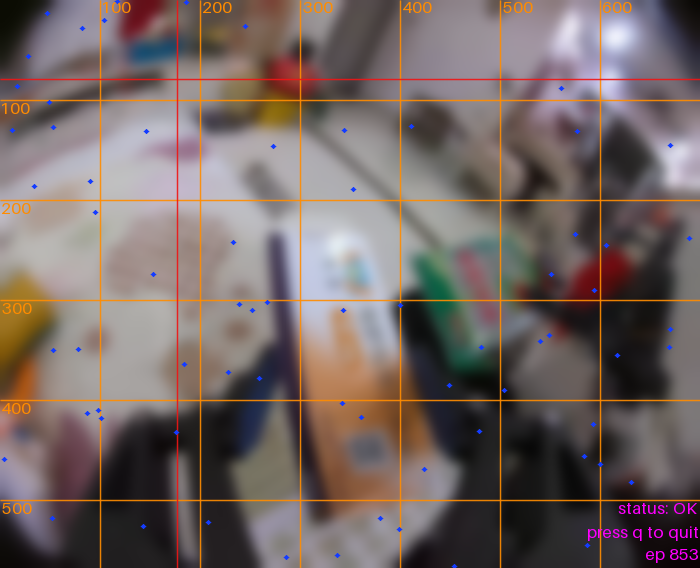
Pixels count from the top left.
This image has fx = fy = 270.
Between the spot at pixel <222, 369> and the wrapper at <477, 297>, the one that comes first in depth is the spot at pixel <222, 369>.
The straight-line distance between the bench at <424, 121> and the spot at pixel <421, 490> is 292.6 centimetres.
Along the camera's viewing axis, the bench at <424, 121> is 229.2 centimetres out.
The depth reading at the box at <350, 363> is 11.2 centimetres.
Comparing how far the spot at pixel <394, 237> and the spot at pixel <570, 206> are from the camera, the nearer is the spot at pixel <394, 237>.
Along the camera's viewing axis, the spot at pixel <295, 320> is 11.9 centimetres out.
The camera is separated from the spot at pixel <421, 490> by 8.5 centimetres.
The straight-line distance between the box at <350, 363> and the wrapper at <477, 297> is 15.6 centimetres.
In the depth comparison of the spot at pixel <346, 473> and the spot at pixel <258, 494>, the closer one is the spot at pixel <346, 473>.
